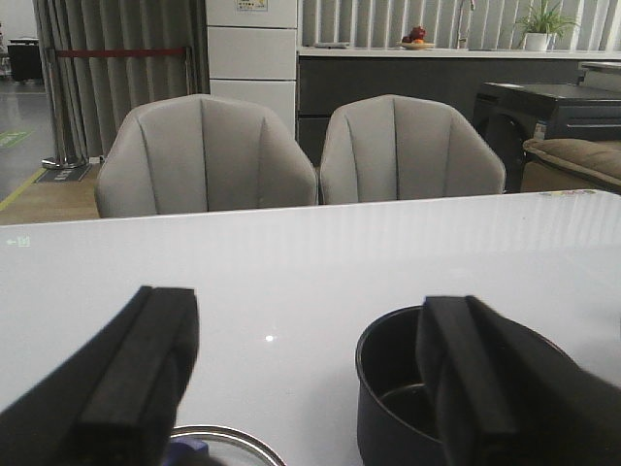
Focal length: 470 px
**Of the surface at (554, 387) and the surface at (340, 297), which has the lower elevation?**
surface at (340, 297)

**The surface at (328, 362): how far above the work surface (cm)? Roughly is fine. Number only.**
0

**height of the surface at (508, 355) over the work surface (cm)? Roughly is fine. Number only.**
27

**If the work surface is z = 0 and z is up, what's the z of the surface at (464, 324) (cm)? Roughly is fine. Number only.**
27

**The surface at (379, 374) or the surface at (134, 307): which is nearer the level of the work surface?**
surface at (379, 374)

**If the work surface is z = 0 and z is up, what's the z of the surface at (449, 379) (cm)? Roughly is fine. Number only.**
26

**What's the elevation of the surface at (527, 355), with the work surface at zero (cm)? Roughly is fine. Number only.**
27

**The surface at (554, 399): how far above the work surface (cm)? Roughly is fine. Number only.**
27

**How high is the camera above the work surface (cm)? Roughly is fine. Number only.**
32

